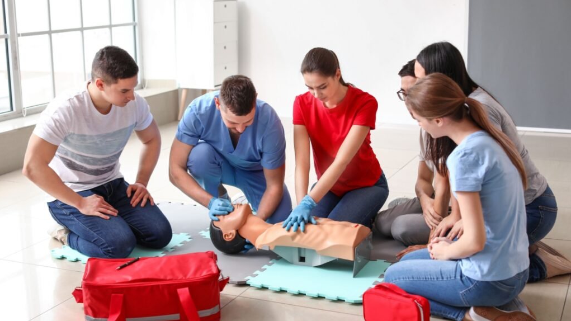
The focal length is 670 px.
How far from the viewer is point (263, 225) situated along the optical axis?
254 cm

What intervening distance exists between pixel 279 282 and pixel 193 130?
762mm

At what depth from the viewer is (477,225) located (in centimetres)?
185

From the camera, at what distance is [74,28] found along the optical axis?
189 inches

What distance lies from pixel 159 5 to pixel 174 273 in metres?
3.74

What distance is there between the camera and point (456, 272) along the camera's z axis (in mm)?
1989

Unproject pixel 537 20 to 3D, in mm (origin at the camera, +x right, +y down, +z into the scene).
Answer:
(1718, -956, 4594)

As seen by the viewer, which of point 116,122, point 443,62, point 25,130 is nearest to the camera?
point 443,62

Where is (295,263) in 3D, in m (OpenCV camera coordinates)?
(0.04, 0.39, 2.52)

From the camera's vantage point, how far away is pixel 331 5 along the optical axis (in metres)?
5.21

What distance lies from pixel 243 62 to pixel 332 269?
3.42 meters

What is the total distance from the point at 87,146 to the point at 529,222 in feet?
5.47

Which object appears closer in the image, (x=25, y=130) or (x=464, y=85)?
(x=464, y=85)

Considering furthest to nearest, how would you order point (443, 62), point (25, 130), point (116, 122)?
point (25, 130)
point (116, 122)
point (443, 62)

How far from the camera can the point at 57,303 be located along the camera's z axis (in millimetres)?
2220

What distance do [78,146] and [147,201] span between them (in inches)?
14.9

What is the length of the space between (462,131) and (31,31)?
341 cm

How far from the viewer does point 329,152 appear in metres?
2.73

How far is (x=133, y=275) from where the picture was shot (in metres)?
2.04

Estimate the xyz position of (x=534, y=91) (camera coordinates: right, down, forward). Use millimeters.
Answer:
(1748, -481, 4727)

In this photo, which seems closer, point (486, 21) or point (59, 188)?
point (59, 188)

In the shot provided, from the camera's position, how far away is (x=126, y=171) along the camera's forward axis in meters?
3.93

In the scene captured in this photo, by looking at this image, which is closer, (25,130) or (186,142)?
(186,142)
